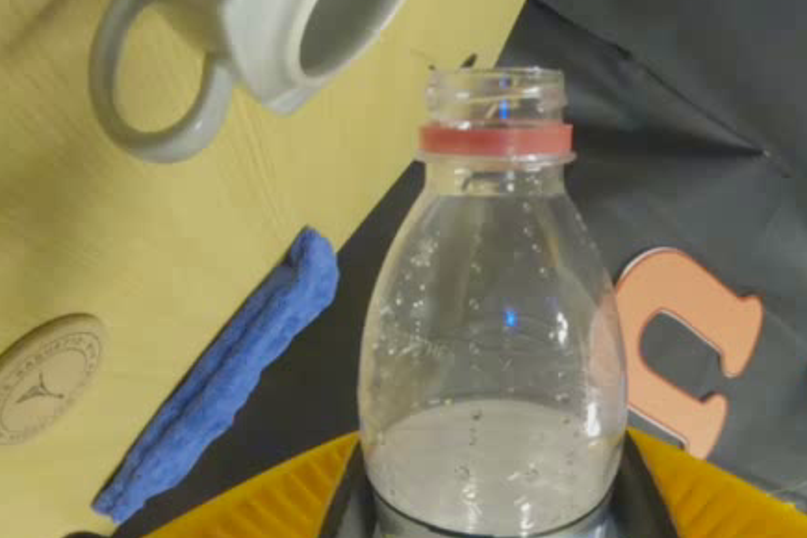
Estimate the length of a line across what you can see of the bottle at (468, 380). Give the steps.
Real size ≈ 5.1 cm
Edge pixels: (360, 380), (624, 380)
Size in pixels = 624 - 360 = 264 px
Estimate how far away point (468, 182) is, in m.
0.11
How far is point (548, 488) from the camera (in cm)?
10.6
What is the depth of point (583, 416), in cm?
10.9
